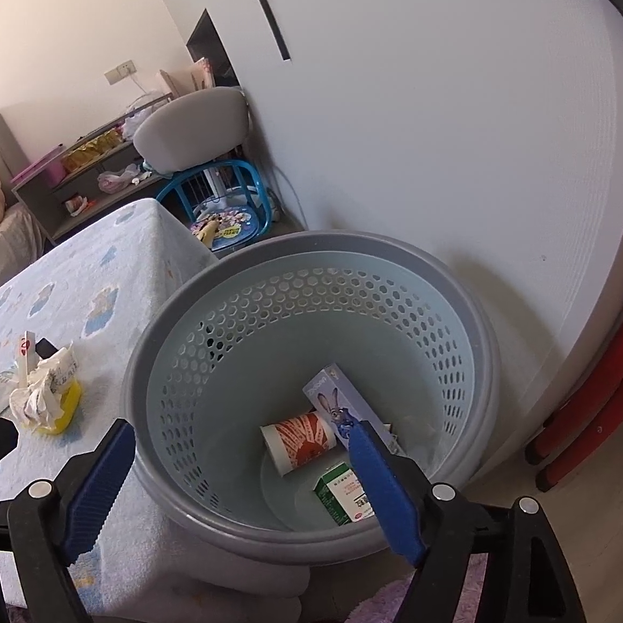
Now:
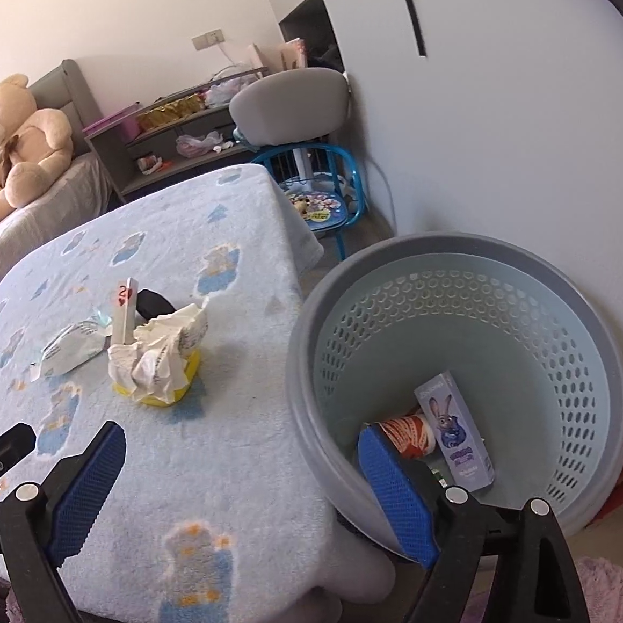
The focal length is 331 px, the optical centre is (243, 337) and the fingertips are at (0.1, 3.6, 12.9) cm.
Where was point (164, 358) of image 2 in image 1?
[40, 395]
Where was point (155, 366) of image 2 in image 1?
[36, 402]
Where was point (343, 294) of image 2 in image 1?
[183, 316]
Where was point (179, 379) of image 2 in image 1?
[56, 411]
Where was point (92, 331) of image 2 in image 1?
[8, 380]
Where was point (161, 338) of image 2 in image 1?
[40, 379]
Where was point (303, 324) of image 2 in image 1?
[136, 351]
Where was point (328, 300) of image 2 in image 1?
[164, 324]
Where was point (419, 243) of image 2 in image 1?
[262, 251]
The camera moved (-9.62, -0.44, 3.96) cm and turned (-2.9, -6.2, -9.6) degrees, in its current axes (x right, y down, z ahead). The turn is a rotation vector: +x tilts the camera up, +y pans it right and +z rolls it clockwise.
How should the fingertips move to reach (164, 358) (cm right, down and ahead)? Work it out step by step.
In image 1: (40, 395)
Lens distortion: too large to triangulate
Depth ~ 21.9 cm
Right of the camera = (x - centre x) * depth / focal length = (164 - 243) * 21.9 / 331 = -5.2 cm
Down from the camera = (y - centre y) * depth / focal length = (358 - 337) * 21.9 / 331 = 1.4 cm
Offset = (right, down, depth) - fingertips = (-5.2, 1.4, 21.9) - (0.1, 3.6, 12.9) = (-5.3, -2.2, 9.0) cm
Is that point where the fingertips would close? no
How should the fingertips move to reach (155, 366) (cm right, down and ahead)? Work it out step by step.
In image 1: (36, 402)
Lens distortion: too large to triangulate
Depth ~ 22.0 cm
Right of the camera ~ -6.0 cm
Down from the camera ~ 2.0 cm
Offset = (right, down, depth) - fingertips = (-6.0, 2.0, 22.0) - (0.1, 3.6, 12.9) = (-6.1, -1.6, 9.1) cm
Is that point where the fingertips would close? no
